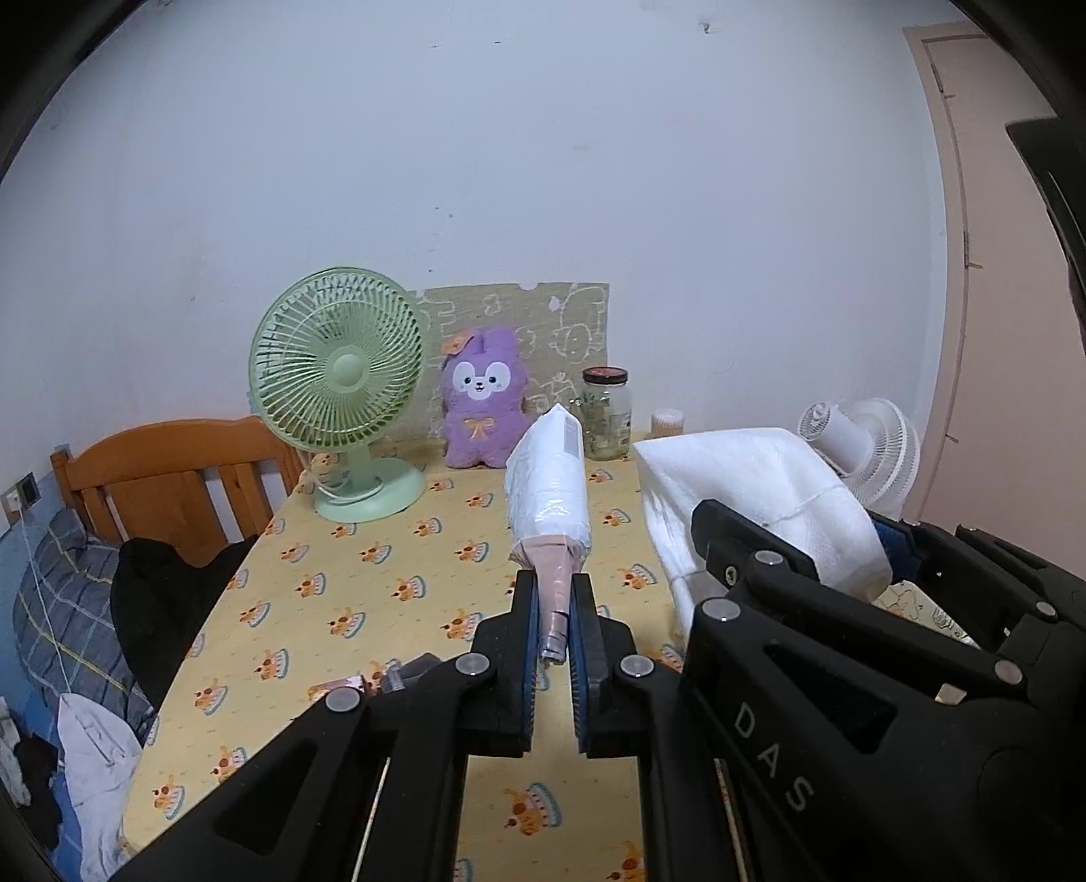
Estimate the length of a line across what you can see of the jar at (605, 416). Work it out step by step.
True size: about 15.3 cm
Opposite edges: (605, 366), (605, 460)
Size in pixels = 460 - 366 = 94 px
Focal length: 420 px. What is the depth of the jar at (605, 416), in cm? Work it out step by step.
Depth = focal length * true size / size in pixels = 420 * 15.3 / 94 = 68.4 cm
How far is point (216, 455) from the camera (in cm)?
64.9
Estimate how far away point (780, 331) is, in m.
0.745
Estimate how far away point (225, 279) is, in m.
0.538
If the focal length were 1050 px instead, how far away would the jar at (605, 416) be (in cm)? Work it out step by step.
Depth = focal length * true size / size in pixels = 1050 * 15.3 / 94 = 170.9 cm
